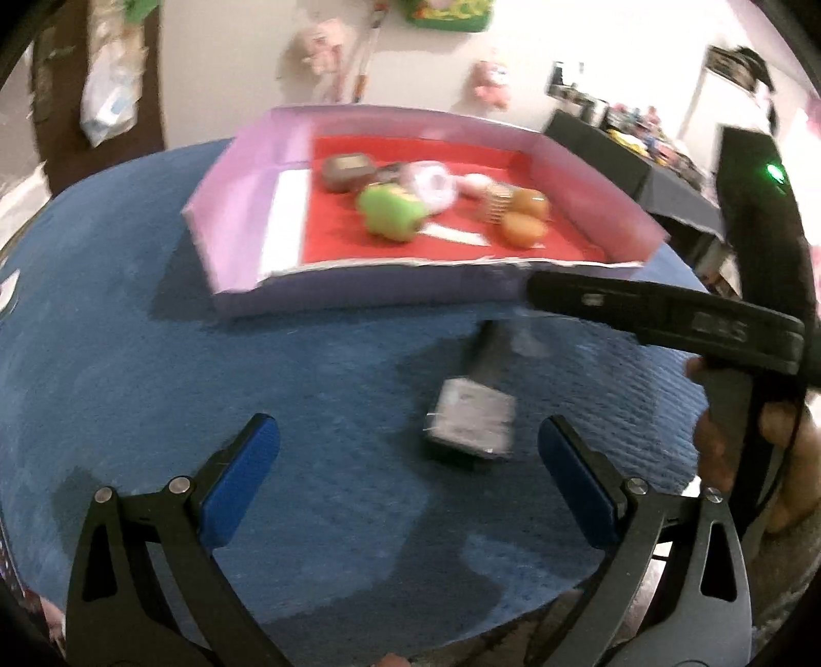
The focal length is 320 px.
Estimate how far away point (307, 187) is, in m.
0.256
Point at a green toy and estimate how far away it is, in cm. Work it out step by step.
Position in the image: (394, 214)
Edges: (374, 234), (405, 189)
Size in pixels = √((405 − 374)² + (234 − 189)²) = 55 px
Actual size ≈ 3.6 cm
Depth = focal length × actual size ÷ size in pixels = 320 × 3.6 ÷ 55 = 20.9 cm
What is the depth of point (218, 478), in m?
0.066
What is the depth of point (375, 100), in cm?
106.2
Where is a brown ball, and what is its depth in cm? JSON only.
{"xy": [523, 230], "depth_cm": 22.9}
